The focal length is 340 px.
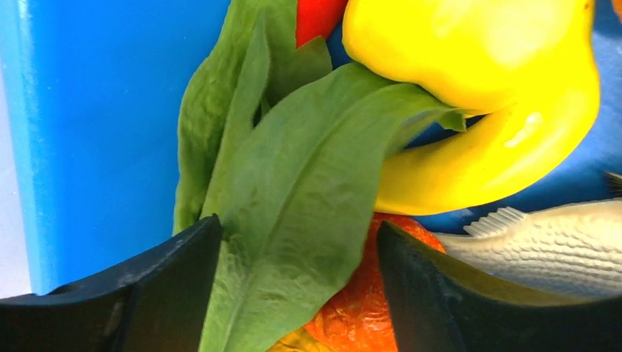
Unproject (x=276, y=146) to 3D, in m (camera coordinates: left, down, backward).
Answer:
(0.012, -0.010, -0.118)

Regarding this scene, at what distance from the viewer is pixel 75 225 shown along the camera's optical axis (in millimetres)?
146

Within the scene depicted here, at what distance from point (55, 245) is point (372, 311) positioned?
0.456ft

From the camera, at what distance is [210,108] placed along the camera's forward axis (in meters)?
0.146

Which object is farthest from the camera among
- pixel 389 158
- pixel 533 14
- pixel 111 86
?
pixel 389 158

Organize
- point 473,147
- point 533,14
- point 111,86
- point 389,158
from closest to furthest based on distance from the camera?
point 533,14, point 111,86, point 473,147, point 389,158

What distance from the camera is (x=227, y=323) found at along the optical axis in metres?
0.145

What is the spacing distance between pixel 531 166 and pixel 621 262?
2.07 inches

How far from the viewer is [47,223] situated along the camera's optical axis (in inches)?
5.33

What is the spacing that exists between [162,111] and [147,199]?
0.181 ft

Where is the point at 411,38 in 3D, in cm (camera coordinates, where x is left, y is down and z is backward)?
(-2.9, -3.9, -9.9)

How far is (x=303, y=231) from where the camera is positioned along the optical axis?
4.63 inches

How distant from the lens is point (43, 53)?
9.6 centimetres

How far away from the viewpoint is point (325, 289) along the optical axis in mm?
127

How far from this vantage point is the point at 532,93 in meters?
0.124

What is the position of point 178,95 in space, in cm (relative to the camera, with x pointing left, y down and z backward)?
(5.7, -3.5, -14.7)

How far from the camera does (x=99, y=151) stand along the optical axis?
0.132 meters

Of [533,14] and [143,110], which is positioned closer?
[533,14]

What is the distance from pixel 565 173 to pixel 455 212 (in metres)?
0.051

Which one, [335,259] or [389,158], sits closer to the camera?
[335,259]

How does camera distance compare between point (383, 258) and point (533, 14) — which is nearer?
point (533, 14)

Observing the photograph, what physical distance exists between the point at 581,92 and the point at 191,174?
15.1 cm

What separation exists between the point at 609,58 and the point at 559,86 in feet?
0.109
